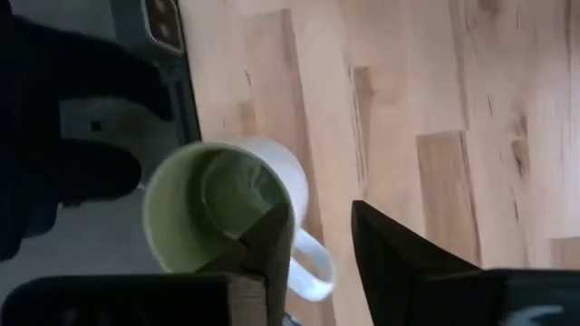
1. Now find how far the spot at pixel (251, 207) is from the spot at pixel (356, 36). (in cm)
About 17.1 cm, straight-line.
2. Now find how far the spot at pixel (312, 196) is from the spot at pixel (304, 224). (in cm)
About 2.6 cm, straight-line.
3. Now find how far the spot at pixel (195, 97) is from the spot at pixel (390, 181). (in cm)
About 18.5 cm, straight-line.
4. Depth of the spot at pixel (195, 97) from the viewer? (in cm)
It's about 25.9 cm away.
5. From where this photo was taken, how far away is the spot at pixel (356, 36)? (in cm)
Roughly 24.0 cm.
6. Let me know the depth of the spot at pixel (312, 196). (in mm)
Around 258 mm.
